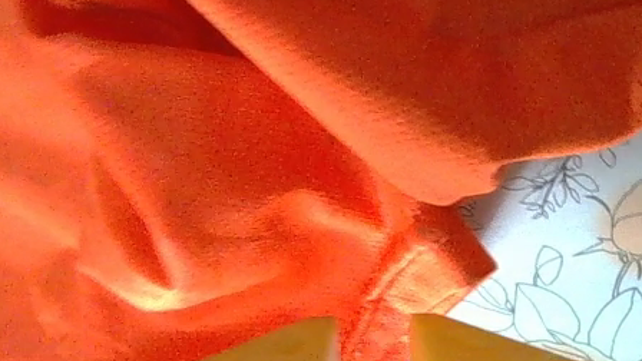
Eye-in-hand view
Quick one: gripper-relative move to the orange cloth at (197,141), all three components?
Approximately 4 cm left, 2 cm up and 3 cm forward.

